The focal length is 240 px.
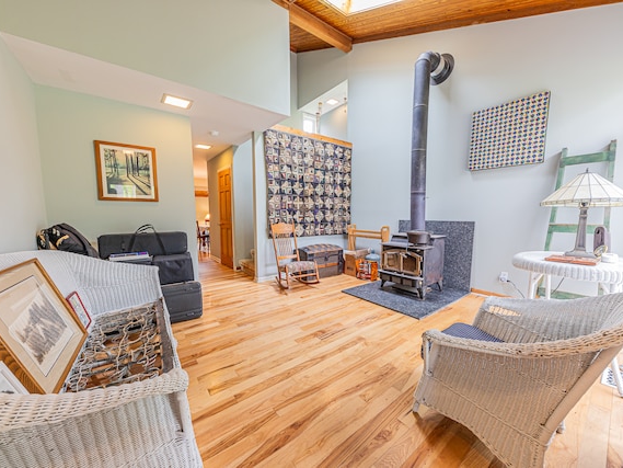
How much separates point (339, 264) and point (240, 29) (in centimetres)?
359

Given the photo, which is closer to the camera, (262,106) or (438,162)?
(262,106)

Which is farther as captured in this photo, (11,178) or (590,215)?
(590,215)

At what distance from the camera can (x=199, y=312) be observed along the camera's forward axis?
260 cm

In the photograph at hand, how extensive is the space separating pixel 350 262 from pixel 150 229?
305 centimetres

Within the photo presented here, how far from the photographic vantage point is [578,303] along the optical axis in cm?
109

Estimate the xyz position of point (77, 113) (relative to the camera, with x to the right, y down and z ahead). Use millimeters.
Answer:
(-2431, -1255, 2601)

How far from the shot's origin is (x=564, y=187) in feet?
5.63

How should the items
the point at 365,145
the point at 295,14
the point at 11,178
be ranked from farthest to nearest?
the point at 365,145 → the point at 295,14 → the point at 11,178

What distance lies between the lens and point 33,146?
7.49 ft

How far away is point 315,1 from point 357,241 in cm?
377

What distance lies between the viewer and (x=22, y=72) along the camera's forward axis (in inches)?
84.4

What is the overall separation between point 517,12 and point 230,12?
3.34 m

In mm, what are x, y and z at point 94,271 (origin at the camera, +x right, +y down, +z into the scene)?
(-1553, 270, 1790)

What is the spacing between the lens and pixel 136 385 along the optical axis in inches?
27.3

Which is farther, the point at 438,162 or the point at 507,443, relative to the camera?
the point at 438,162

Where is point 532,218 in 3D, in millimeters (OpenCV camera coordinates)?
(2659, -181, 2741)

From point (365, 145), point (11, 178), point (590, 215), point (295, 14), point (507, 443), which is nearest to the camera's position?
point (507, 443)

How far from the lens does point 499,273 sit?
9.93ft

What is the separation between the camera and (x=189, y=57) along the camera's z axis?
2.41 metres

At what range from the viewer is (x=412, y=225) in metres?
3.24

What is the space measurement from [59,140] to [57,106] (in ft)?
1.09

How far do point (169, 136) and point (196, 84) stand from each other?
952mm
